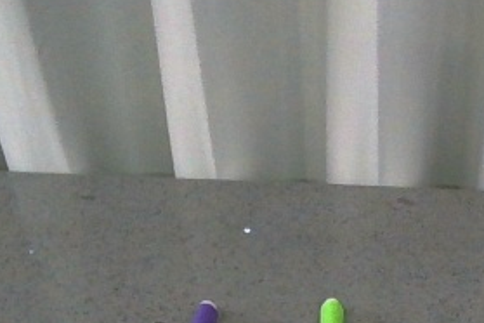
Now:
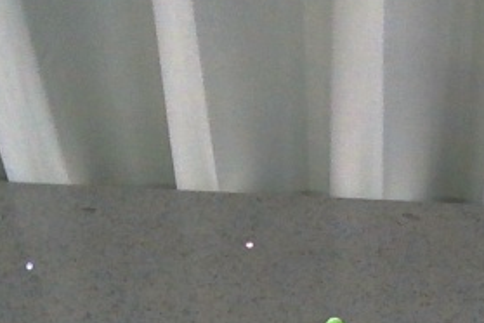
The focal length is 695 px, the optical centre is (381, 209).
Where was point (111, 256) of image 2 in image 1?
[112, 242]
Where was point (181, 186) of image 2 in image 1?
[179, 174]
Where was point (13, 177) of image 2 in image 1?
[13, 167]
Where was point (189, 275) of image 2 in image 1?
[189, 260]
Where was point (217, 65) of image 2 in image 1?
[214, 54]
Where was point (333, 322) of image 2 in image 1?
[330, 302]
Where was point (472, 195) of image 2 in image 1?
[467, 181]
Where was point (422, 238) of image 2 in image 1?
[417, 223]
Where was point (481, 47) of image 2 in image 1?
[473, 35]
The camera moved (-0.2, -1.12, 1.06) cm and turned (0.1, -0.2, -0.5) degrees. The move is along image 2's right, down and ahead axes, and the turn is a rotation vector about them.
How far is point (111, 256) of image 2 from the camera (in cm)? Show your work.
Match in image 1: (112, 242)
Lens distortion: small
Without the rotation = (112, 242) rotated by (-0.1, 0.2, 0.5) degrees = (114, 241)
Disparity in y = 241 - 256 = -15 px
Pixels from centre = 241 - 209 = 32 px
Depth = (focal length * move down - pixels from centre * move ahead) / disparity = (695 * (-1.12) - 32 * 1.06) / (-15) = (-778.4 - 33.92) / (-15) = -812.32 / (-15) = 54.2 cm
